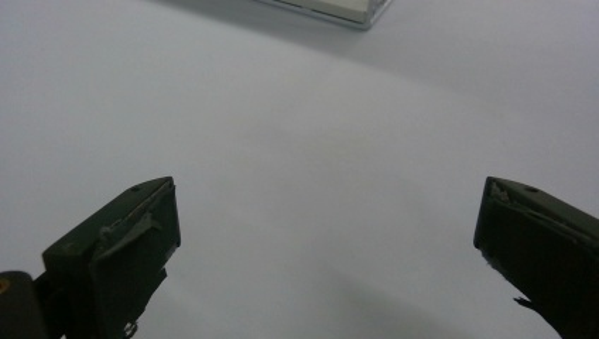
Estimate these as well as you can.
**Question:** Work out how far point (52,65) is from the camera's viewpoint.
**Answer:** about 24.5 cm

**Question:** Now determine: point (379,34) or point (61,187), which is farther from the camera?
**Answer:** point (379,34)

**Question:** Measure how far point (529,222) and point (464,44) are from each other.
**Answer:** about 22.7 cm

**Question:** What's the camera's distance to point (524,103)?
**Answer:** about 20.9 cm

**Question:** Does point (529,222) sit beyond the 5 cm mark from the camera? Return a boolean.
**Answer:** true

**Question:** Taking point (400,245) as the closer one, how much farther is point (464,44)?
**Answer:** about 9.8 cm

